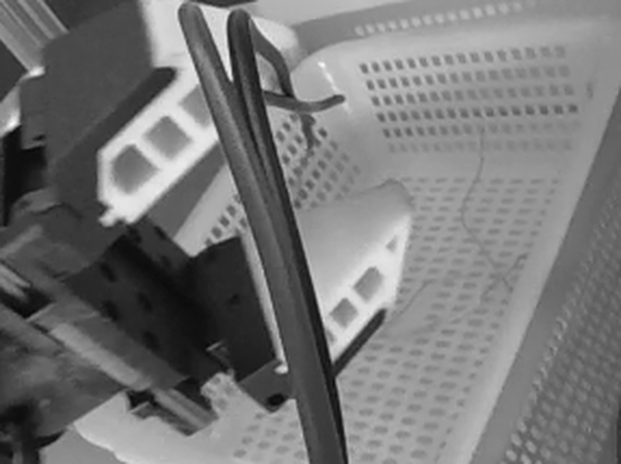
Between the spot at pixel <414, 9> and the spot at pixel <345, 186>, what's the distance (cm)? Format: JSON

{"estimate_cm": 14.6}

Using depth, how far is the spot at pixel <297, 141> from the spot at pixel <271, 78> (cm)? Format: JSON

{"estimate_cm": 42.9}

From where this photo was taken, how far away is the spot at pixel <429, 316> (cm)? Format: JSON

{"estimate_cm": 56.0}

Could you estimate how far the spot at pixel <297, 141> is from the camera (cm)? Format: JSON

{"estimate_cm": 63.8}

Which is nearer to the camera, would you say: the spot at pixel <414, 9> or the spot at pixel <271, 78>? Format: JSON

{"estimate": "spot at pixel <271, 78>"}

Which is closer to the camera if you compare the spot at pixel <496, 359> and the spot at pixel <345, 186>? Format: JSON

{"estimate": "spot at pixel <496, 359>"}

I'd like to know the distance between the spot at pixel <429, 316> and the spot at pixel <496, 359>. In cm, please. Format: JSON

{"estimate_cm": 17.1}

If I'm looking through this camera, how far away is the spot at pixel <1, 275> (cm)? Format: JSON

{"estimate_cm": 20.2}

